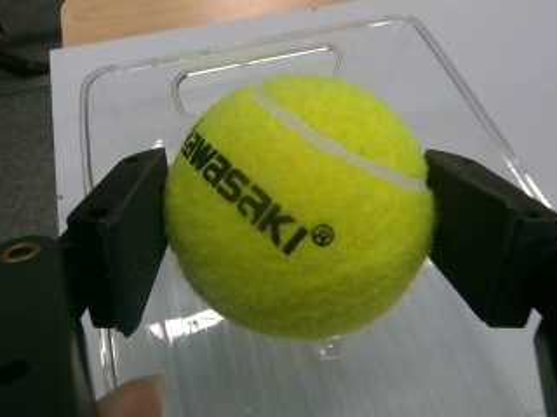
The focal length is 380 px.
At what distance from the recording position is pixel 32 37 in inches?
48.11

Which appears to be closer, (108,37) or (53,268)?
(53,268)

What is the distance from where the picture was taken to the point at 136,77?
0.559 ft

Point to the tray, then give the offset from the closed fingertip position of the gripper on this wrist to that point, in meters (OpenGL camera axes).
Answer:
(458, 96), offset (0.122, 0.073, -0.156)

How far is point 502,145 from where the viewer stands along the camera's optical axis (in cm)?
24.5

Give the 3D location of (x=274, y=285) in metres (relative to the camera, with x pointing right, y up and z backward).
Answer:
(-0.001, -0.017, -0.084)

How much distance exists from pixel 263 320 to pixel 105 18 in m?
0.330

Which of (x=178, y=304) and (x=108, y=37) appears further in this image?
(x=108, y=37)

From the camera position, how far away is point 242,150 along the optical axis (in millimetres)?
86

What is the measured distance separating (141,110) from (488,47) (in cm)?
25.8

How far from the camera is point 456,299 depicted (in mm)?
197

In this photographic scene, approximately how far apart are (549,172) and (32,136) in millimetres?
1178

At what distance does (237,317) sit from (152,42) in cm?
25.0

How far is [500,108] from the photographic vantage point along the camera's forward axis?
26.0 centimetres

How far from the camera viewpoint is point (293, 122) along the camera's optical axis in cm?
8.6

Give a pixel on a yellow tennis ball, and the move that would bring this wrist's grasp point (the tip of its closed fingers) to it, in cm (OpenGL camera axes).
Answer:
(300, 204), offset (0.2, -0.4, 2.6)

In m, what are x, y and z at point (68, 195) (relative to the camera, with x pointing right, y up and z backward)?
(-0.121, 0.007, -0.214)

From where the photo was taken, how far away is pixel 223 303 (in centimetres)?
9.0

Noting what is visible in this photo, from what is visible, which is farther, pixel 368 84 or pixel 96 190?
pixel 368 84
